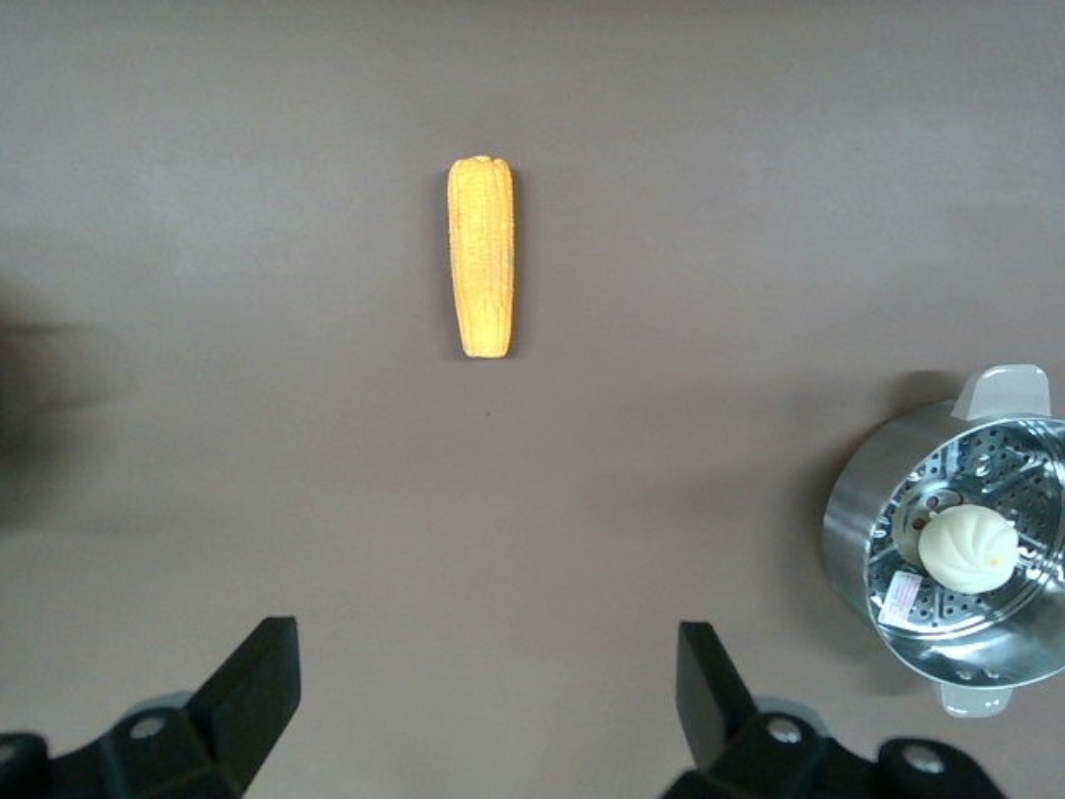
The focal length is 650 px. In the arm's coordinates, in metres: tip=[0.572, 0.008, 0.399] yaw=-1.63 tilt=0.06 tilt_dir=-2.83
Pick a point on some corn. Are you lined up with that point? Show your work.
Corn: pixel (478, 182)
Going straight down, the gripper lands at: (510, 394)
Offset right in the picture ≈ -0.021 m
Offset up in the picture ≈ 0.168 m
Picture right, in the arm's axes = (cos(yaw), sin(yaw)) = (cos(-1.63), sin(-1.63)) = (-0.059, -0.998)
Picture up, in the arm's axes = (-sin(yaw), cos(yaw)) = (0.998, -0.059)
Move = offset right × picture right + offset up × picture up = -0.021 × (-0.059, -0.998) + 0.168 × (0.998, -0.059) = (0.169, 0.011) m
Target = tip + move = (0.572, 0.008) + (0.169, 0.011) = (0.741, 0.019) m
Distance to move = √(0.169² + 0.011²) = 0.169 m
Lined up (within 0.02 m)? 0.169 ≥ 0.02, so no
